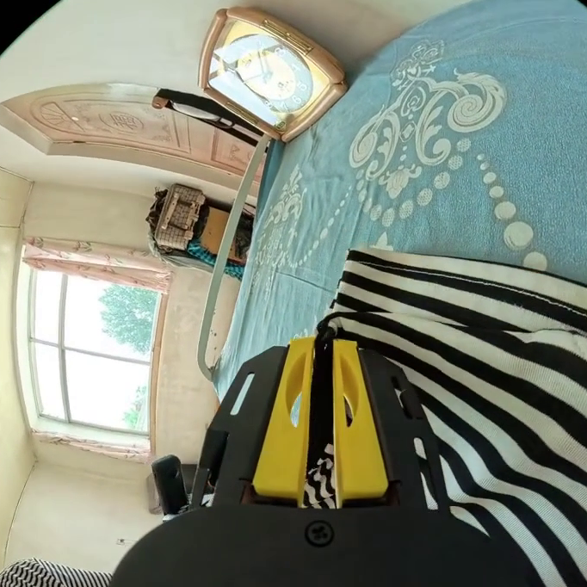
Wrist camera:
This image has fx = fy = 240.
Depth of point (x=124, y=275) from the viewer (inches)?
83.1 in
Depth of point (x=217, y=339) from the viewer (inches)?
98.3 in
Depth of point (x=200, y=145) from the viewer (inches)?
45.5 in
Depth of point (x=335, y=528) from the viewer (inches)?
1.4 in
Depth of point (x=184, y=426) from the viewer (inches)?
101.7 in
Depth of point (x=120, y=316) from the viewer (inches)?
92.2 in
